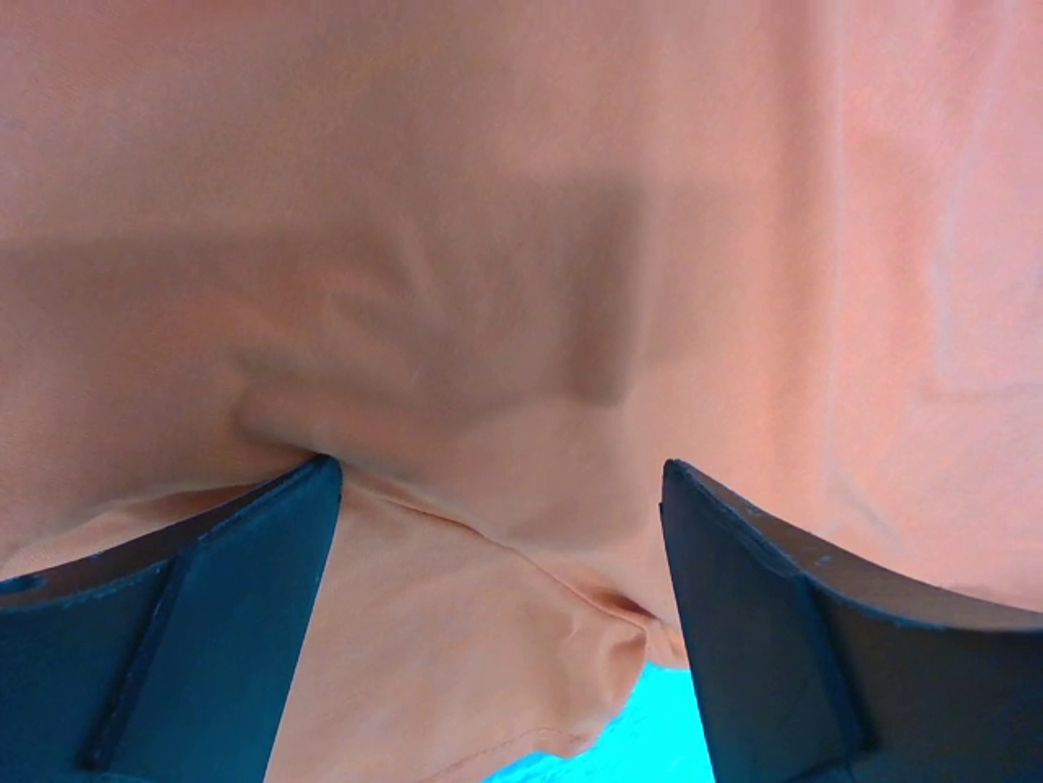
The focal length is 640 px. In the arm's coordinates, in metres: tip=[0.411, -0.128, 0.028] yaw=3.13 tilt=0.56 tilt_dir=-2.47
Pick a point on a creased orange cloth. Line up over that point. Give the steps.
Creased orange cloth: pixel (501, 253)
Where the gripper would land: (465, 431)
Gap right in the image ~ 0.009 m
Gap up in the image ~ 0.046 m
Image right, in the arm's axes = (cos(yaw), sin(yaw)) = (cos(3.13), sin(3.13)) = (-1.000, 0.012)
Image up, in the arm's axes = (-sin(yaw), cos(yaw)) = (-0.012, -1.000)
Move = gap right * image right + gap up * image up = 0.009 * (-1.000, 0.012) + 0.046 * (-0.012, -1.000) = (-0.010, -0.046) m
New position = tip + move = (0.411, -0.128) + (-0.010, -0.046) = (0.401, -0.174) m
Length of the move = sqrt((-0.010)**2 + (-0.046)**2) = 0.047 m
Lined up already (within 0.02 m)? 0.047 >= 0.02, so no
